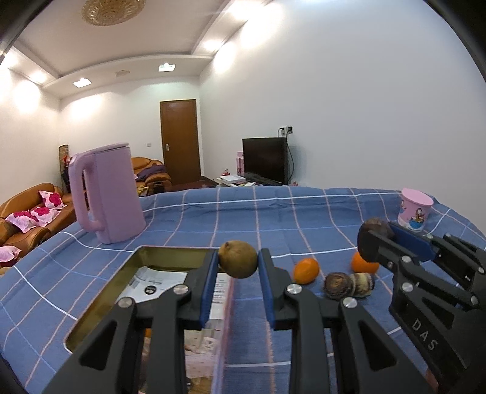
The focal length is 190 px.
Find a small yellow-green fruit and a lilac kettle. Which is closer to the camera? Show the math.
Small yellow-green fruit: at (237, 256), depth ≈ 11.6 cm
Lilac kettle: at (115, 207), depth ≈ 33.9 cm
Comparison: 11.6 < 33.9
Closer to the camera: small yellow-green fruit
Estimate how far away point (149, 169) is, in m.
3.21
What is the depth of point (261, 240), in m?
0.35
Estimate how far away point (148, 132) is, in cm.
361.0
